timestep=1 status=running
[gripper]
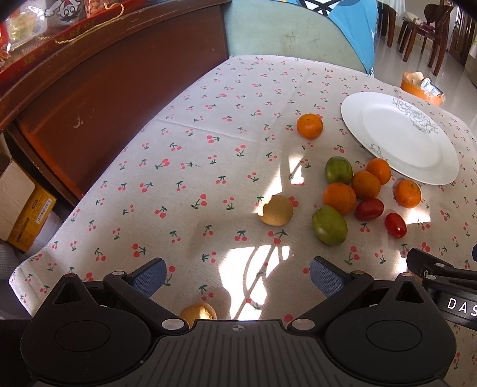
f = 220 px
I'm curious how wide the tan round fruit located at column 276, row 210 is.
2.6 cm

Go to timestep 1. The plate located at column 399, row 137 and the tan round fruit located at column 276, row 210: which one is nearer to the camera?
The tan round fruit

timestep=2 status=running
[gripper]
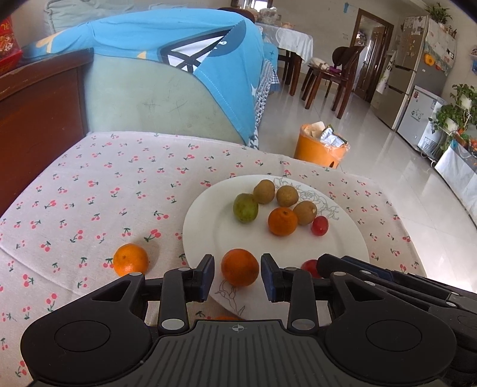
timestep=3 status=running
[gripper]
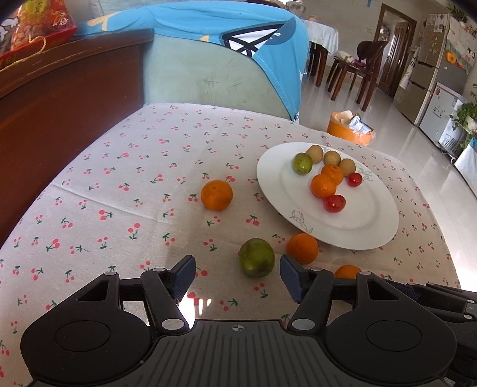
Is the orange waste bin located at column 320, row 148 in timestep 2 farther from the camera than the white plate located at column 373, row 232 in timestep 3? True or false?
True

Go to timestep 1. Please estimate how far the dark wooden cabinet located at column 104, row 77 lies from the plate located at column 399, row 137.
40.8 cm

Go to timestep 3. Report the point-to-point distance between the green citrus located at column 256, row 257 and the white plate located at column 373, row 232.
15.0 cm

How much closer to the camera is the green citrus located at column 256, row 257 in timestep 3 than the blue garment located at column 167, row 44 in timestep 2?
8.2 cm

